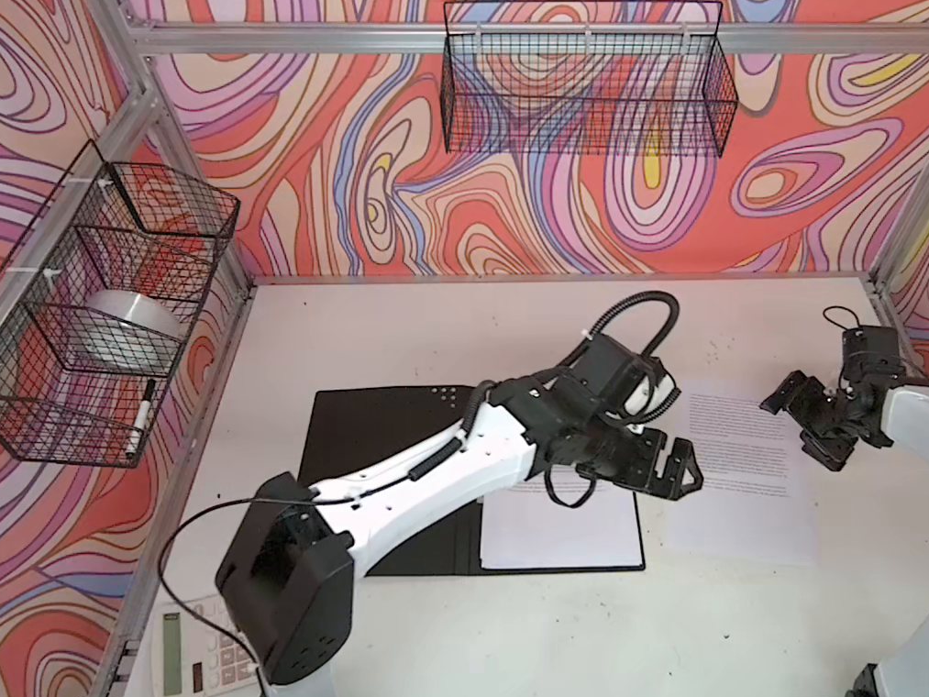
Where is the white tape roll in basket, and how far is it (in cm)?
(138, 309), 73.9 cm
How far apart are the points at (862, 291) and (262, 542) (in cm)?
113.3
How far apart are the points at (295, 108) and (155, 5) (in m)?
0.211
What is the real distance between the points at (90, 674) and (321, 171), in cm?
77.4
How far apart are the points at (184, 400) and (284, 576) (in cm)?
71.1
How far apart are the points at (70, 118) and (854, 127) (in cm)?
110.1
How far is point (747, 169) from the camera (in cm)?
112.3
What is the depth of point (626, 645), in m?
0.831
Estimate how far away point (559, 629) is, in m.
0.847
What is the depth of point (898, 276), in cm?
125.4
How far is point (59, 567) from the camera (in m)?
0.786
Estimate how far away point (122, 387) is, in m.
0.770
